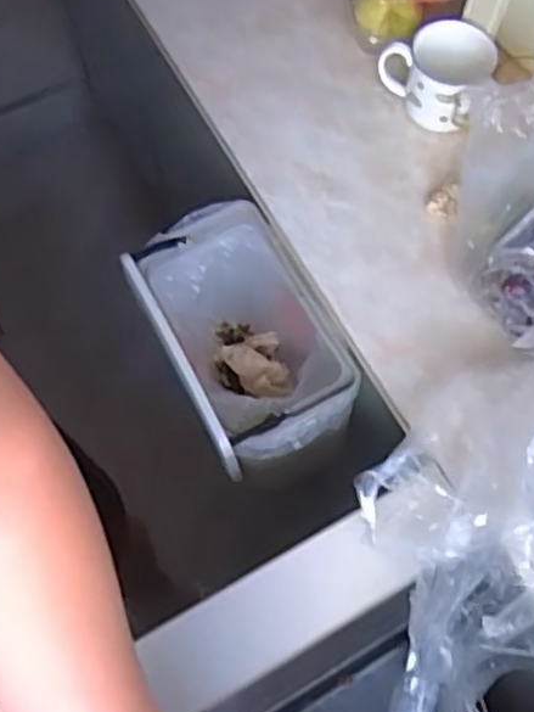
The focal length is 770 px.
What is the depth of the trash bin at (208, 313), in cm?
85.2
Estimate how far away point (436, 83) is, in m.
0.741
